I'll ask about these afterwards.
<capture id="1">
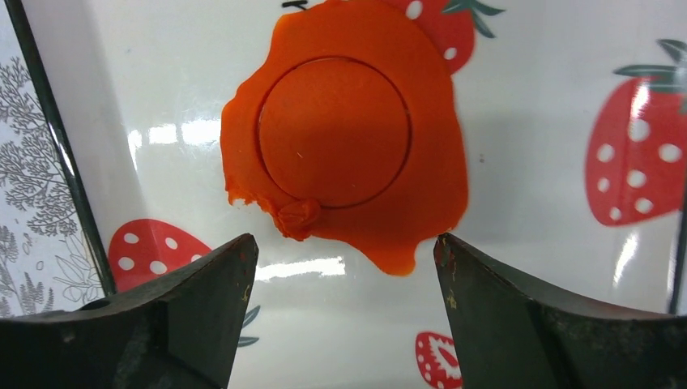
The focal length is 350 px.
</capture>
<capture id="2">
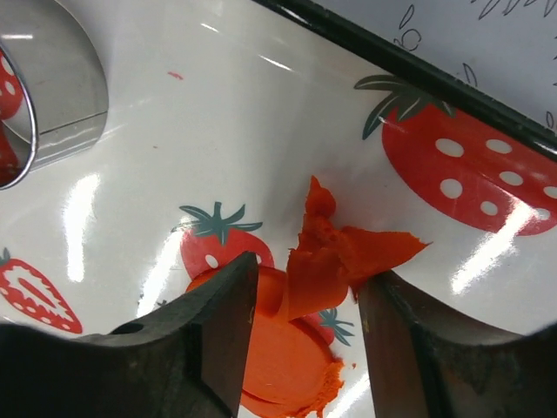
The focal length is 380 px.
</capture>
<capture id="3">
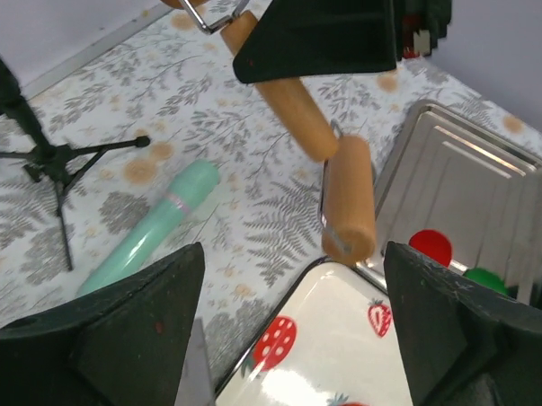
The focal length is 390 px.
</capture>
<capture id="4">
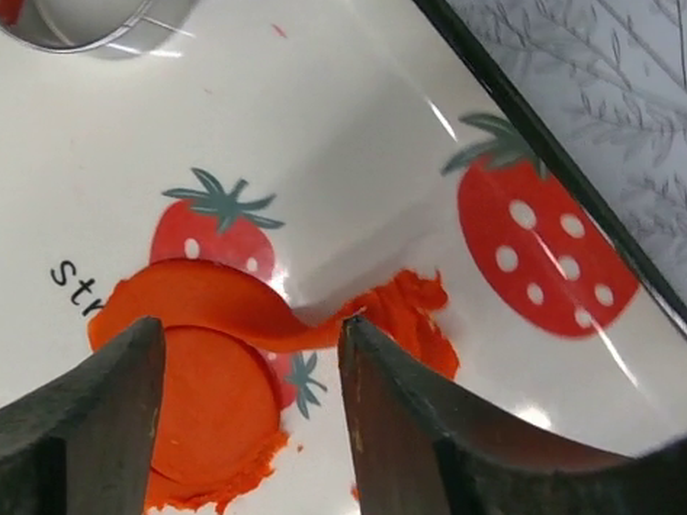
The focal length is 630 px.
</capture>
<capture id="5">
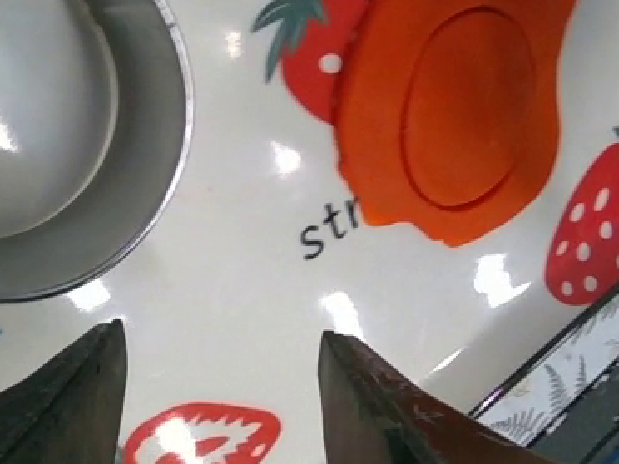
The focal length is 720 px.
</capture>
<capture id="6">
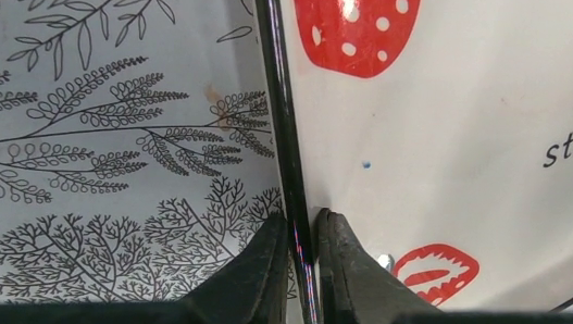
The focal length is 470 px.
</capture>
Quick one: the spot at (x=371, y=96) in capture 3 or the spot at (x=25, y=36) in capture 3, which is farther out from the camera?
the spot at (x=371, y=96) in capture 3
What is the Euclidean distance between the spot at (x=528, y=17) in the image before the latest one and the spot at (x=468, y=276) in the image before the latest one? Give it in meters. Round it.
0.09 m
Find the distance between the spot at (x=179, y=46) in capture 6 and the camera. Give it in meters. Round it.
0.11 m
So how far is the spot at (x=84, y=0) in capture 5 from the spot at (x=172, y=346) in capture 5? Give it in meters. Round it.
0.10 m
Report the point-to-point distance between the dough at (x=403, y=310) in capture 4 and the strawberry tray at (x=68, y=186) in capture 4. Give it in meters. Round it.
0.13 m
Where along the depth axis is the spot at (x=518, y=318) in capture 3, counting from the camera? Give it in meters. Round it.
0.07 m
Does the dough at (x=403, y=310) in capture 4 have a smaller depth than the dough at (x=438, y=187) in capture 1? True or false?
false
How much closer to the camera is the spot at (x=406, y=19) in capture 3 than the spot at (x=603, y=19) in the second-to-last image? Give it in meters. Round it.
0.12 m
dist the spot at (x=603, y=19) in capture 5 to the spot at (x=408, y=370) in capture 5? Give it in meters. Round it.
0.15 m
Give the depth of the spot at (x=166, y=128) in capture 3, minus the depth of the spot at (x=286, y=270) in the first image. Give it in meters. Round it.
0.37 m
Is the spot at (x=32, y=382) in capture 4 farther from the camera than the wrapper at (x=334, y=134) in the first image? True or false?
true
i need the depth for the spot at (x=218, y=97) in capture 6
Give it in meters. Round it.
0.12 m
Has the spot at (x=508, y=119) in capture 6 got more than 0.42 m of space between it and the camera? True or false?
false
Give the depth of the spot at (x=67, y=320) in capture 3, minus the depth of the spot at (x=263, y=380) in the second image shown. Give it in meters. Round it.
-0.12 m
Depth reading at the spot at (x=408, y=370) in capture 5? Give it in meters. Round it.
0.27 m
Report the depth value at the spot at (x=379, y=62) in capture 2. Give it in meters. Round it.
0.12 m
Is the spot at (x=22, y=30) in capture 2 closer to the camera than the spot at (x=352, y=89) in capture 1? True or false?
true
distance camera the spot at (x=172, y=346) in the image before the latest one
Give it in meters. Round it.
0.20 m
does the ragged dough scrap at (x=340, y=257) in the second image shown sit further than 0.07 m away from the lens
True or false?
true
